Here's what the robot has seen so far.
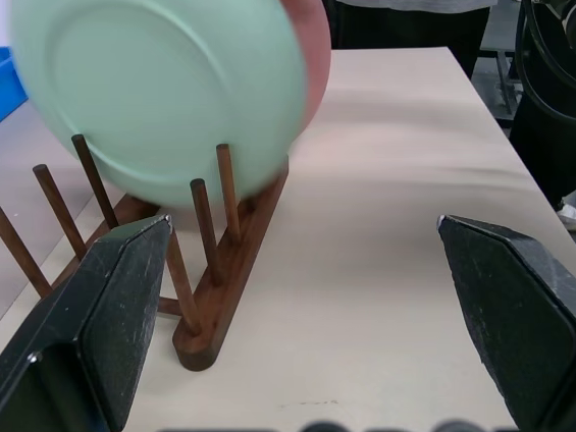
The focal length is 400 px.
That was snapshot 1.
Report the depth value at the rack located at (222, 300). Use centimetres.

roughly 24.7cm

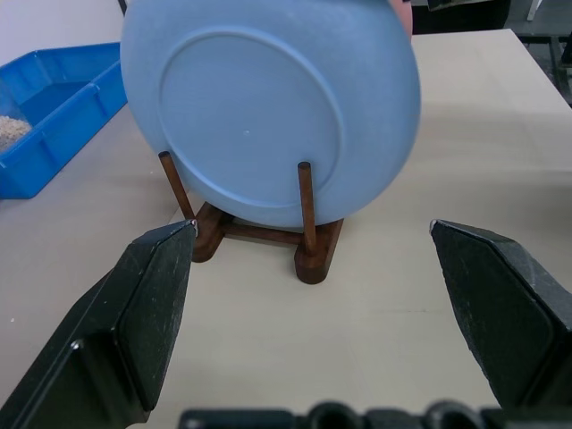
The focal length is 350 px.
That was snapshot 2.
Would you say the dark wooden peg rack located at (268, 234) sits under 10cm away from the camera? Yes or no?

no

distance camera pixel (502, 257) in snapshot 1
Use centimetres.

roughly 7.8cm

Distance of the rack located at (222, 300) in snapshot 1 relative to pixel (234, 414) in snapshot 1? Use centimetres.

roughly 6.5cm

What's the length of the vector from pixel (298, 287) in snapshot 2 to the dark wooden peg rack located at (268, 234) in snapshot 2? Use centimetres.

roughly 5.0cm

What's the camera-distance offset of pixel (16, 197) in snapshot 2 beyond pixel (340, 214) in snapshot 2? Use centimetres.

roughly 16.5cm

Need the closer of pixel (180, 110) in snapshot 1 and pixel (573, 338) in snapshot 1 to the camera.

pixel (573, 338) in snapshot 1

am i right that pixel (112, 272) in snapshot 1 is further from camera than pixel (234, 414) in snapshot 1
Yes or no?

no

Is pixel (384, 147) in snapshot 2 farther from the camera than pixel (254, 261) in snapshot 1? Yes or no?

no

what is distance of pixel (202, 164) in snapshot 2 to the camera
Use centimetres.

roughly 23.4cm

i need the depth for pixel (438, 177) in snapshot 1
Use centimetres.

roughly 36.2cm

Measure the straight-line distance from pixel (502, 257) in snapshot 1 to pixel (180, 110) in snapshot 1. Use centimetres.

roughly 19.8cm

